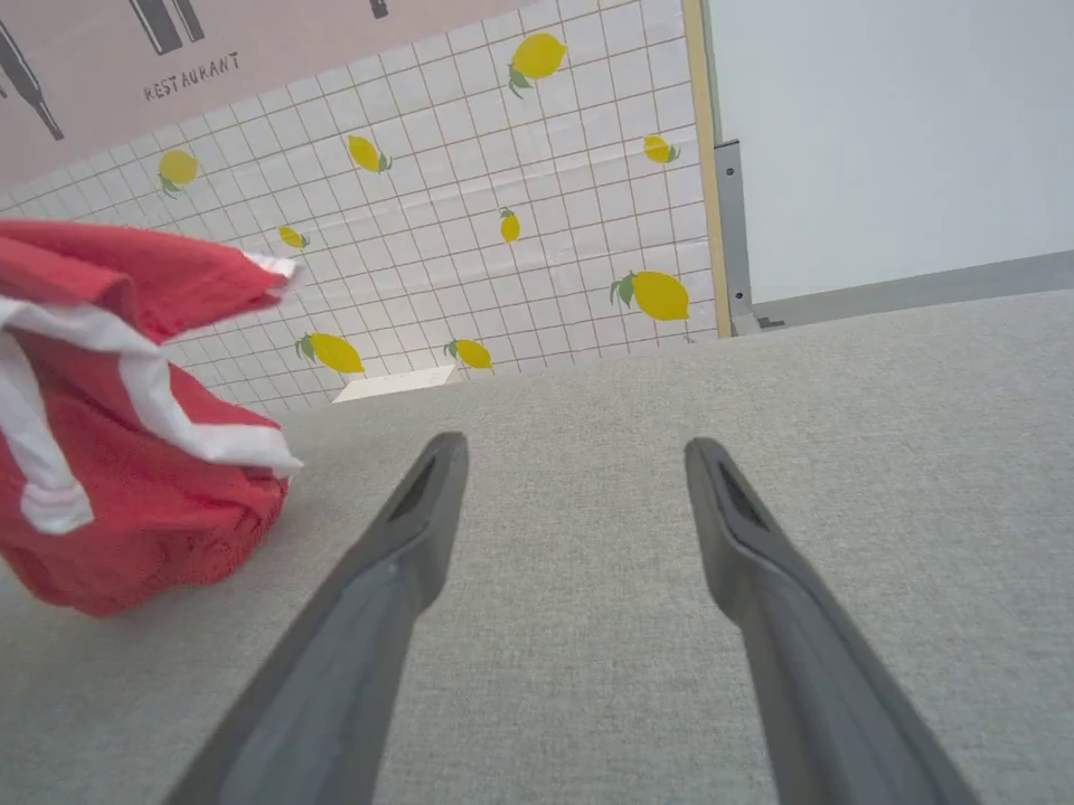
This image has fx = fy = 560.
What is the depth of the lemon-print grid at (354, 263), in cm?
86.4
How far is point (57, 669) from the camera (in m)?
0.251
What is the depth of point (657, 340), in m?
0.889
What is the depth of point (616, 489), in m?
0.261
